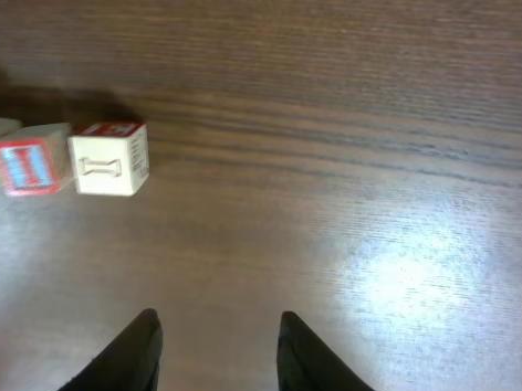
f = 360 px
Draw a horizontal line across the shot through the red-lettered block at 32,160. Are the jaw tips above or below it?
below
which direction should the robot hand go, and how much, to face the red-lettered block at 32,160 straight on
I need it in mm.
left by 94, up by 13
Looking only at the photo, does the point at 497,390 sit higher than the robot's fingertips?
no
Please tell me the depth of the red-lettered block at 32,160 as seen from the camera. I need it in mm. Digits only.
180
